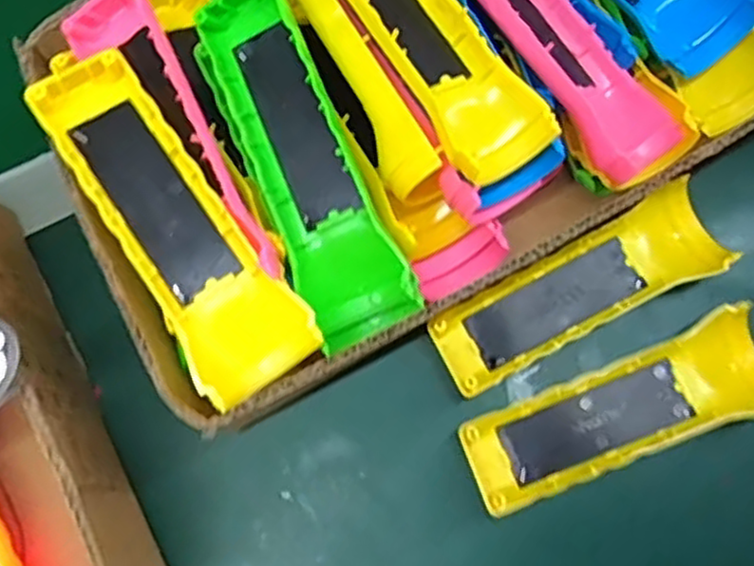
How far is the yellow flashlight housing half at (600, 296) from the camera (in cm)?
36.5
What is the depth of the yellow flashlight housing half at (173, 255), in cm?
29.9
